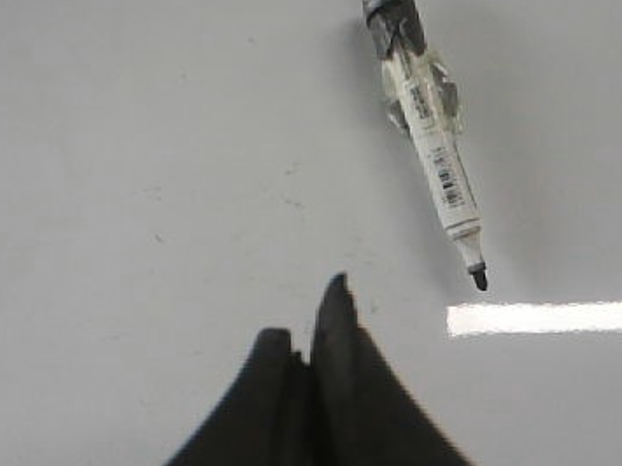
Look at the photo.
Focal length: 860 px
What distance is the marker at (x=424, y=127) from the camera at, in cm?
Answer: 32.7cm, roughly.
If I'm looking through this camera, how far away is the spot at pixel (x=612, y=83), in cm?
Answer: Roughly 34.8cm from the viewpoint.
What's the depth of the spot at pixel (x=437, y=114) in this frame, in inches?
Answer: The spot at pixel (x=437, y=114) sits about 12.9in away.
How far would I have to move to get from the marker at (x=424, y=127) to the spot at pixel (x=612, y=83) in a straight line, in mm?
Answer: Just about 84mm.
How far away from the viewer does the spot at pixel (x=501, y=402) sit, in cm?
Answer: It's roughly 33.3cm from the lens.
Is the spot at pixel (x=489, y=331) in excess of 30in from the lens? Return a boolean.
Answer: false
